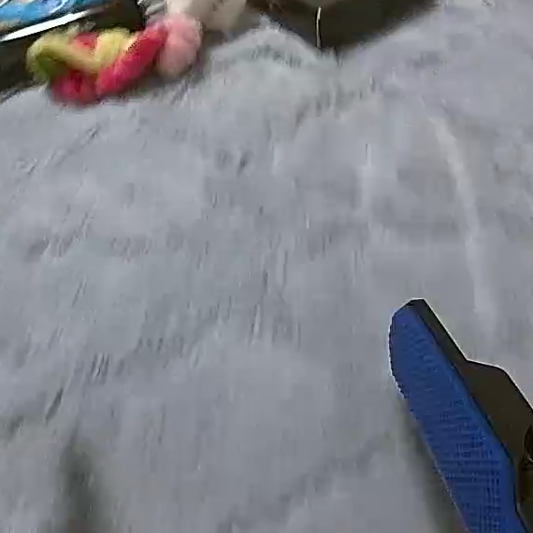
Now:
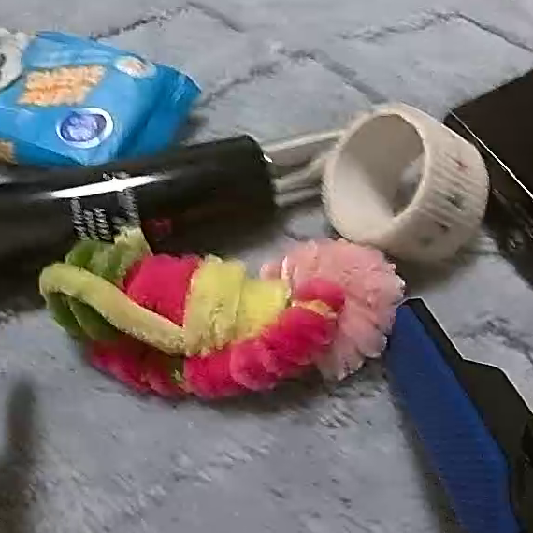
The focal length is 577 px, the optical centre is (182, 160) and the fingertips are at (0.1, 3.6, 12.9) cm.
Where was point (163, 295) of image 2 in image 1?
[84, 45]
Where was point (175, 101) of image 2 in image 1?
out of view
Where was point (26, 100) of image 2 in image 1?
[20, 2]
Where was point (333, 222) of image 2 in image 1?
[169, 12]
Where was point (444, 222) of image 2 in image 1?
out of view
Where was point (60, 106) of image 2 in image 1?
out of view
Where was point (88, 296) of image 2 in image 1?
[51, 49]
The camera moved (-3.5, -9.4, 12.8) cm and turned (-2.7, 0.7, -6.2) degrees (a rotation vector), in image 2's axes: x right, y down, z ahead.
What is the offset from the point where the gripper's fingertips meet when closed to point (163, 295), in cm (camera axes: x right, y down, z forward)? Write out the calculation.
Same point in image 1: (84, 45)
Lens distortion: small
With the camera's turn undone = (84, 45) rotated by (2.7, -0.7, 6.2) degrees = (90, 6)
Parallax in y = 6 - 295 = -289 px
Pixels from centre = 6 - 160 = -154 px
Depth = (focal length * move down - pixels from centre * move ahead) / parallax = (577 * (-9.4) - (-154) * 12.8) / (-289) = (-5423.8 - (-1971.2)) / (-289) = -3452.6 / (-289) = 11.9 cm
Right of the camera = (x - centre x) * depth / focal length = (163 - 182) * 11.9 / 577 = -0.4 cm
Down from the camera = (y - centre y) * depth / focal length = (295 - 160) * 11.9 / 577 = 2.8 cm
Offset = (right, down, depth) - fingertips = (-0.4, 2.8, 11.9) - (0.1, 3.6, 12.9) = (-0.5, -0.8, -1.0) cm
Between the fingers? maybe
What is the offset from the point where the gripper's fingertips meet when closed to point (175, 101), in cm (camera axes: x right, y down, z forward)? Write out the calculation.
Same point in image 1: out of view, so can't triangulate
Depth ≈ 16.7 cm
Right of the camera = (x - centre x) * depth / focal length = (175 - 182) * 16.7 / 577 = -0.2 cm
Down from the camera = (y - centre y) * depth / focal length = (101 - 160) * 16.7 / 577 = -1.7 cm
Offset = (right, down, depth) - fingertips = (-0.2, -1.7, 16.7) - (0.1, 3.6, 12.9) = (-0.3, -5.3, 3.8) cm
Between the fingers? no
